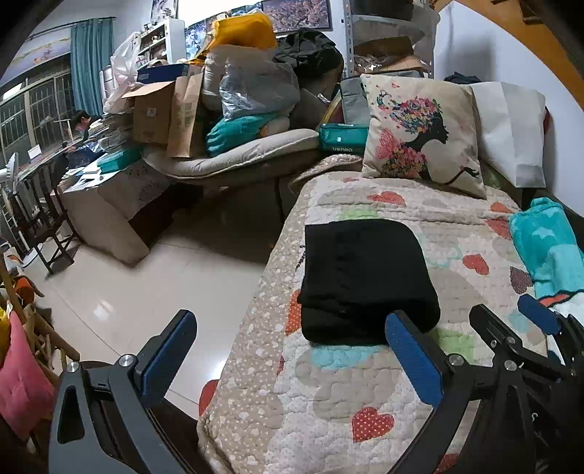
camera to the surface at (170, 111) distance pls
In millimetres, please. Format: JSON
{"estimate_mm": 654}
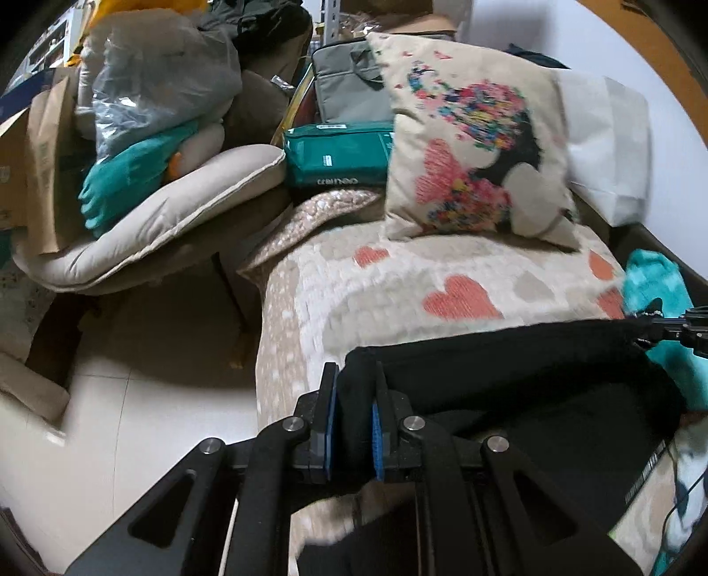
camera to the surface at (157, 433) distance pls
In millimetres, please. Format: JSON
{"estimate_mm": 467}
